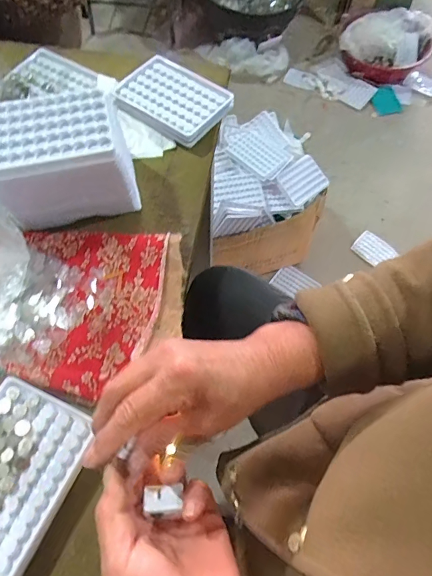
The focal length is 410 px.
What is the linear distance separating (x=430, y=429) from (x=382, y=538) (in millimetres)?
59

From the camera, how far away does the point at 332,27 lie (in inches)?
69.78

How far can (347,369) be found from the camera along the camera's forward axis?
30.5 centimetres

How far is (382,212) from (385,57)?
0.648 metres

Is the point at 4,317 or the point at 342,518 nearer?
the point at 342,518

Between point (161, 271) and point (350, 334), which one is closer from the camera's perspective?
point (350, 334)

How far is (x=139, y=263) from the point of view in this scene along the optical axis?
0.415 m

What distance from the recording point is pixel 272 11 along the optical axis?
5.100ft

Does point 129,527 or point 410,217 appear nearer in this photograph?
point 129,527

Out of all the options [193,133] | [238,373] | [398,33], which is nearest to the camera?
[238,373]

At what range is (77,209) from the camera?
0.434 metres

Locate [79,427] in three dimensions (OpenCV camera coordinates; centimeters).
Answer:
(-11.4, 11.7, 34.6)

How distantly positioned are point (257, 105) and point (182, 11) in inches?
18.12

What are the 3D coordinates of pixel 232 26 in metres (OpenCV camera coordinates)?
(0.064, -1.002, 1.579)

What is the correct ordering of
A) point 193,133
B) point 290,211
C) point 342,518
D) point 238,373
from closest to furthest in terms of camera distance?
point 342,518, point 238,373, point 193,133, point 290,211

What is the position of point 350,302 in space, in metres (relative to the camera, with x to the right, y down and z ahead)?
(0.099, 0.011, 0.305)

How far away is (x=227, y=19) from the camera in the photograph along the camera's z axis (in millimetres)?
1564

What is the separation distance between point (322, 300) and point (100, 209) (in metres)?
0.260

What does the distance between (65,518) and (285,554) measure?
7.11 inches

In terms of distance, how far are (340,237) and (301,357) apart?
3.441 feet

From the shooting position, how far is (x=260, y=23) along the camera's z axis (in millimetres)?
1551

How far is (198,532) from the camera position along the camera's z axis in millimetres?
279

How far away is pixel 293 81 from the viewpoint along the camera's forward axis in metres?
1.593
